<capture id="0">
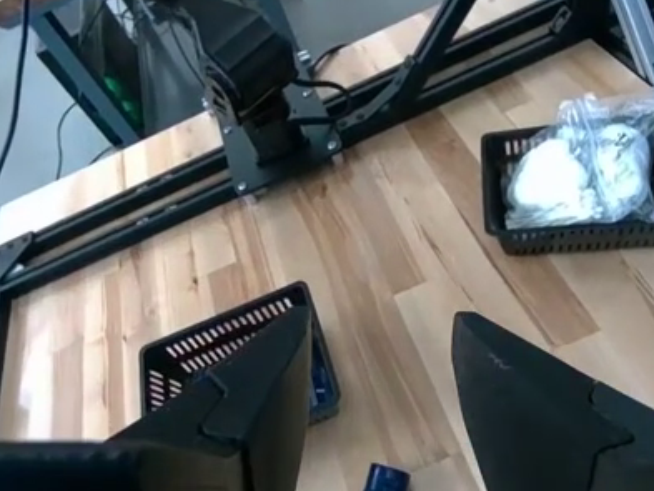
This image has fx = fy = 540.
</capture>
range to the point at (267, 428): 3 inches
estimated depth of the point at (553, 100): 22 inches
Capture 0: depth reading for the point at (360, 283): 20 inches
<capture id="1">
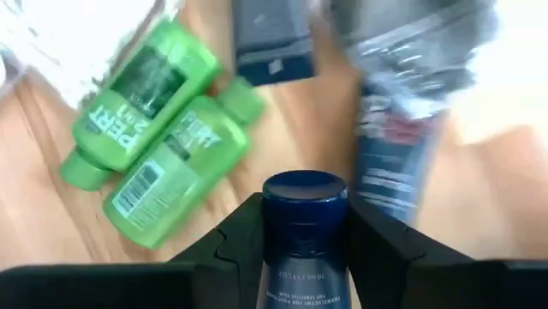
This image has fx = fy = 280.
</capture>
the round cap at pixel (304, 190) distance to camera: 4 inches
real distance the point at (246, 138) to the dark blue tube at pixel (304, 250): 3 inches
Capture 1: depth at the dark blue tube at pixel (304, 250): 3 inches
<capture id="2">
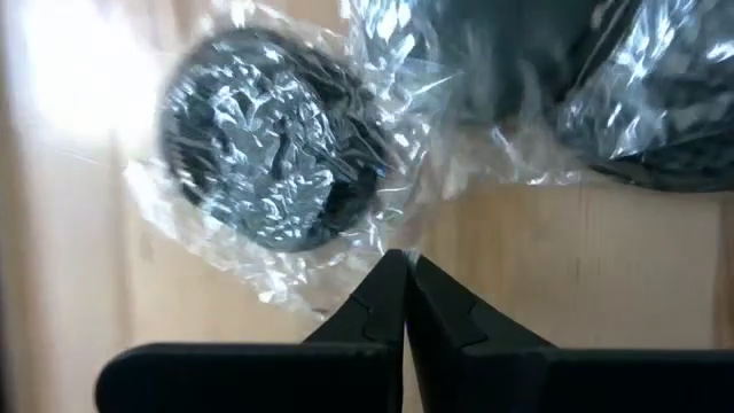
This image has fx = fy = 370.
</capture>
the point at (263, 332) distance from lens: 6 inches
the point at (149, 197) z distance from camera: 6 inches
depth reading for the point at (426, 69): 4 inches
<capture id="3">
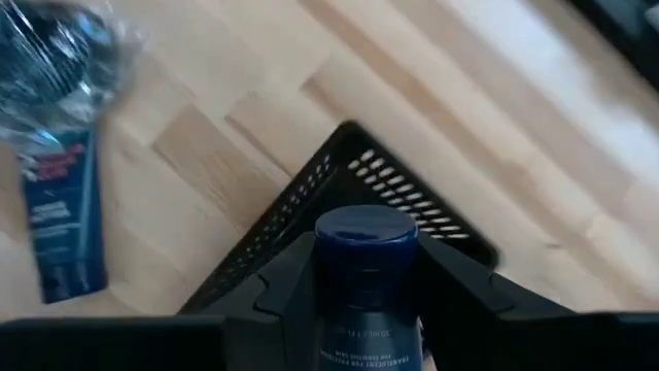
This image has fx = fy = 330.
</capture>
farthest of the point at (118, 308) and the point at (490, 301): the point at (118, 308)
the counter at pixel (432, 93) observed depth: 9 inches
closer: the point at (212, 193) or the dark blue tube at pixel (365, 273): the dark blue tube at pixel (365, 273)
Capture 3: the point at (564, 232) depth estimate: 10 inches
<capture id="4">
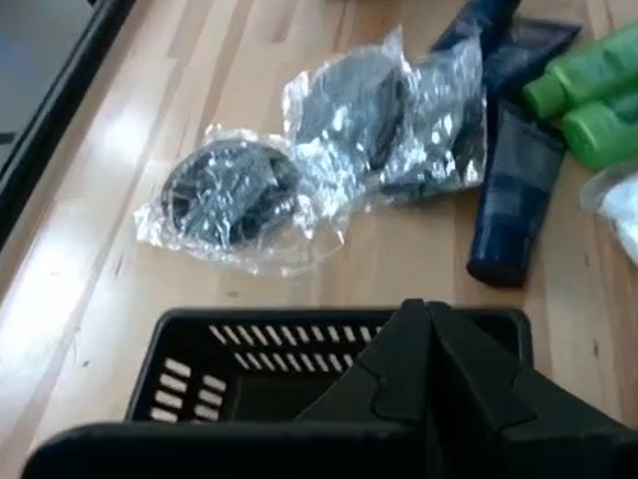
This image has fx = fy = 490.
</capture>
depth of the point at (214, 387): 10 inches
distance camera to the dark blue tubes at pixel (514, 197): 9 inches
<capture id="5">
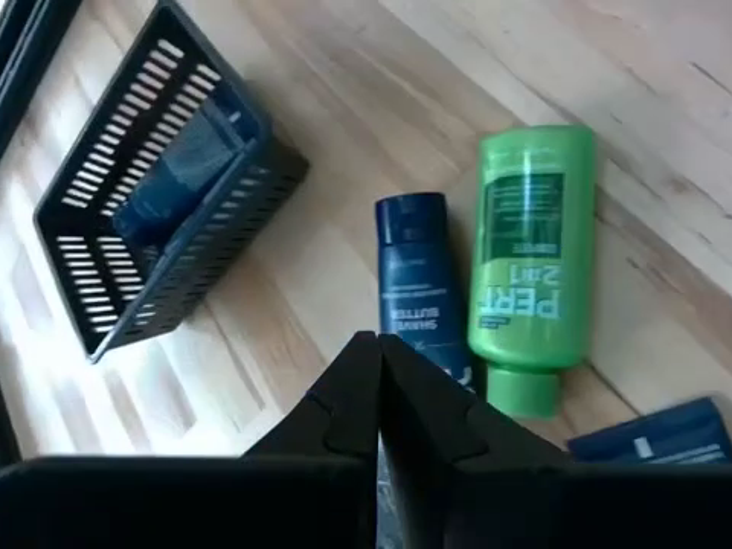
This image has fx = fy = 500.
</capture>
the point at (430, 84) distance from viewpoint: 9 inches
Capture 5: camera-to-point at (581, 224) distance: 7 inches
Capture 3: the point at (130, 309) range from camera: 8 inches
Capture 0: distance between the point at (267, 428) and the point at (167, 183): 24 inches
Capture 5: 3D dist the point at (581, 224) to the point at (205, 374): 8 inches
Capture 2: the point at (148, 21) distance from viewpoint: 6 inches
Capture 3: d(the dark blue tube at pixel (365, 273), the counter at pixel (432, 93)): 7 inches
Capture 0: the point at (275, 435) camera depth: 3 inches
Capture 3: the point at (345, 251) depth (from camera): 3 inches
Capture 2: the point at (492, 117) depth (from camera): 4 inches
